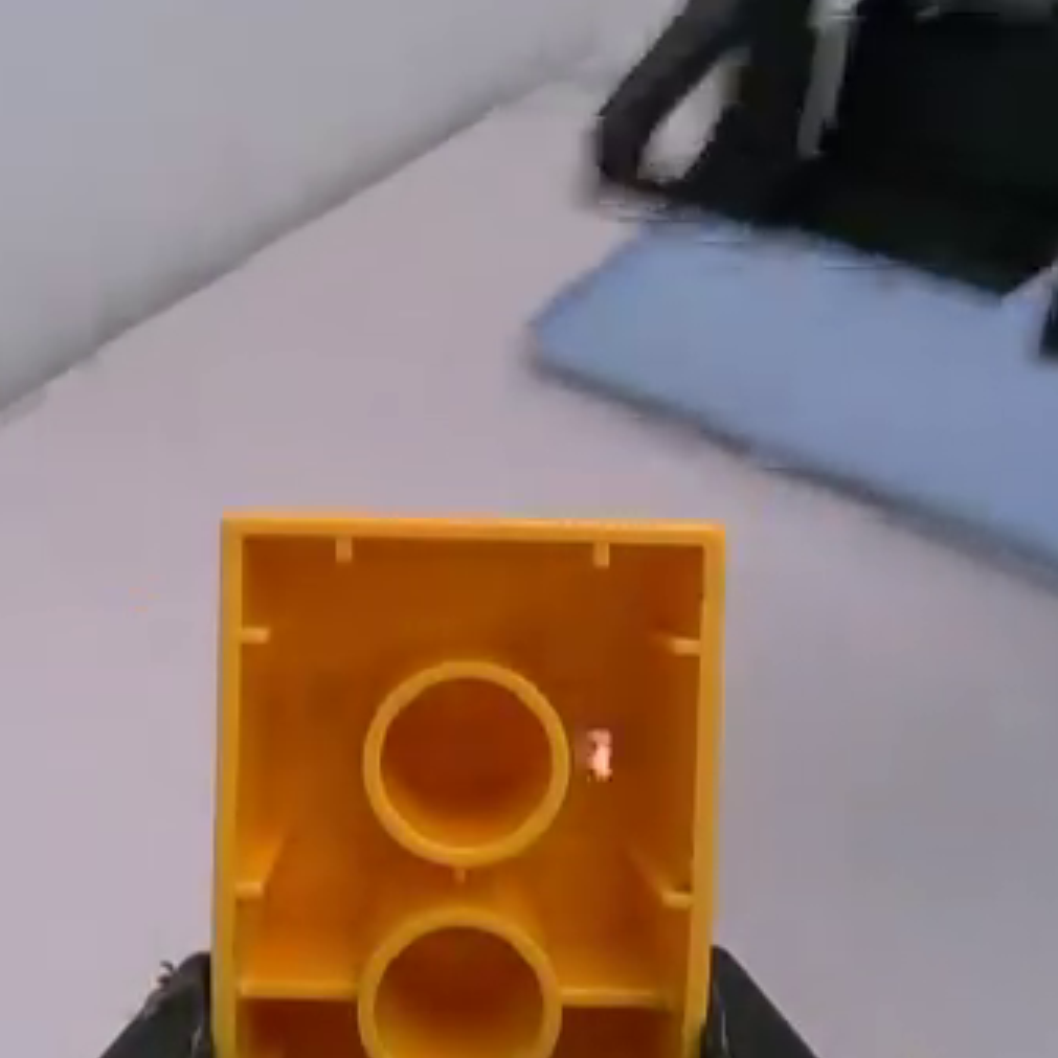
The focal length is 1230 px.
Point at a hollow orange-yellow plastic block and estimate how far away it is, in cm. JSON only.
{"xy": [463, 896], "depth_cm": 7.8}
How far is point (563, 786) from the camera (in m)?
0.073
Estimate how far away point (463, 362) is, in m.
0.665
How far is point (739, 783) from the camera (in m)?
0.446
